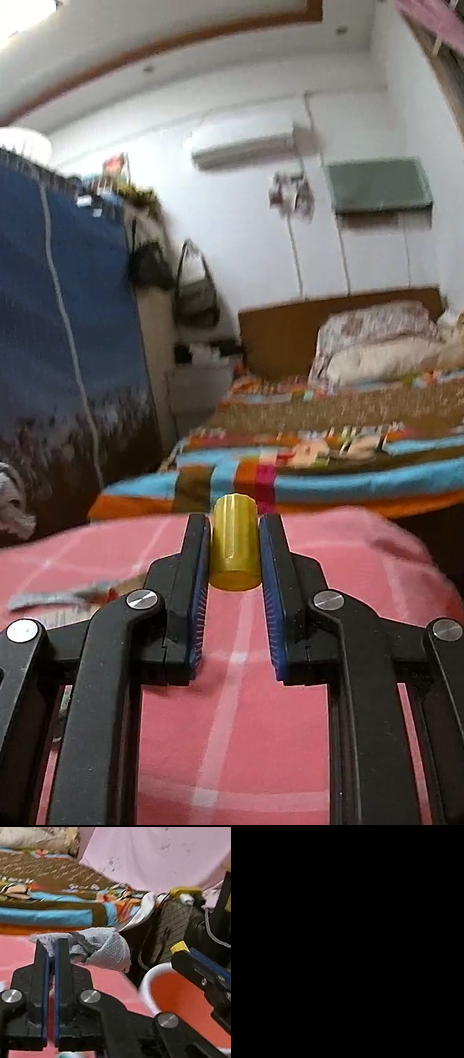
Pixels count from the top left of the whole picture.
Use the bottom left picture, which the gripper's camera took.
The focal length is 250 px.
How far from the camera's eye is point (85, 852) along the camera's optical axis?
6.467 ft

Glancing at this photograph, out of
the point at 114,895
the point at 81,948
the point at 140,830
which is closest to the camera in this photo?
the point at 81,948

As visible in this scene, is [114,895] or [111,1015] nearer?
[111,1015]

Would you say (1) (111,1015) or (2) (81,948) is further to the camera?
(2) (81,948)

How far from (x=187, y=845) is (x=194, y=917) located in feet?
1.92

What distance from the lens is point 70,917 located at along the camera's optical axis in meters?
0.82

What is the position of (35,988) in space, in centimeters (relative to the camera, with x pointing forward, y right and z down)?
(8.7, -2.8, 1.7)

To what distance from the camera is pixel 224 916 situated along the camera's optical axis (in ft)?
2.90

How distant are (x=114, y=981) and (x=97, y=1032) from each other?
286 millimetres

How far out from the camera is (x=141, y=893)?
4.246ft

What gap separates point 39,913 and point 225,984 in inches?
26.53

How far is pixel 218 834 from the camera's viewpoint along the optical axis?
3.866 feet

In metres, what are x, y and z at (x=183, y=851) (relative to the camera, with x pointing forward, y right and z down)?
(1.370, 0.427, -0.505)

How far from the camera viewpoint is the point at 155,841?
1528mm

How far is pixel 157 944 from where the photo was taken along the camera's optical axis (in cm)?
111.0

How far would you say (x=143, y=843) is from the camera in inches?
62.77

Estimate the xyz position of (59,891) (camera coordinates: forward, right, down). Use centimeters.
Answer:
(111.2, -25.6, -23.4)

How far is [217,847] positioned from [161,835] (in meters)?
0.43

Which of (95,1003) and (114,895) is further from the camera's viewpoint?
(114,895)

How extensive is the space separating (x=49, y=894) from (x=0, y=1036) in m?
1.01

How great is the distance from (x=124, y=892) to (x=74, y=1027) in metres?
1.23

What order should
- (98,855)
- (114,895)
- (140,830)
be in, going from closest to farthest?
(114,895) < (140,830) < (98,855)

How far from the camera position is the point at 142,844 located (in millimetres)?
1600
